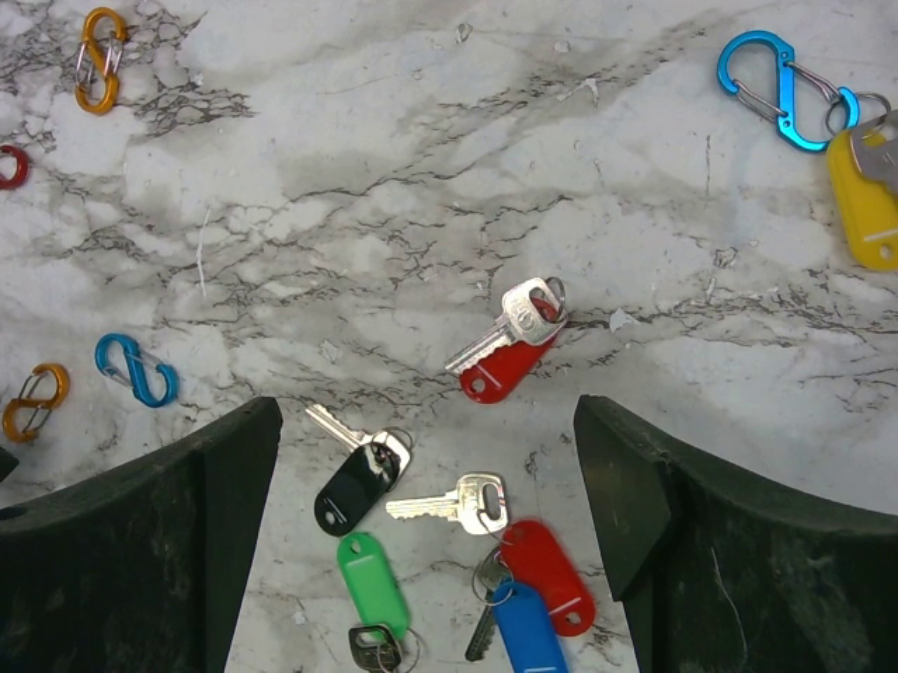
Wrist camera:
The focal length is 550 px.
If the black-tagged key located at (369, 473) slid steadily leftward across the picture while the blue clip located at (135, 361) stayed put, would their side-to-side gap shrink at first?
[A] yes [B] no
[A] yes
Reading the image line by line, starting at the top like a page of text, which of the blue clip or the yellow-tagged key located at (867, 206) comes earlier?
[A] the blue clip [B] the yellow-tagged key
[B] the yellow-tagged key
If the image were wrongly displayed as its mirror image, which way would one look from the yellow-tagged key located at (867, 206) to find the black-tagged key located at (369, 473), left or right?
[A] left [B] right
[B] right
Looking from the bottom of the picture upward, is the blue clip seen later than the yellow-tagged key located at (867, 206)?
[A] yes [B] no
[B] no
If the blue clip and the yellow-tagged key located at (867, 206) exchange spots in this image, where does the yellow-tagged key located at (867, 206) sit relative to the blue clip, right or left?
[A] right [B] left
[B] left
